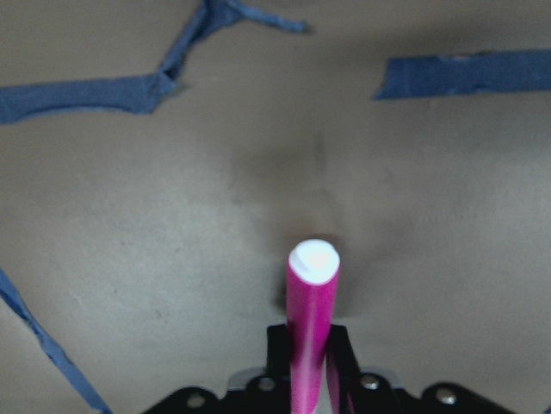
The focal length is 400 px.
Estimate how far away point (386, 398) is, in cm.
10.6
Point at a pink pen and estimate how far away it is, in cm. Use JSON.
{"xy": [314, 262], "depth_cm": 12.3}
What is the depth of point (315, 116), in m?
0.10
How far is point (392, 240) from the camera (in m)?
0.13
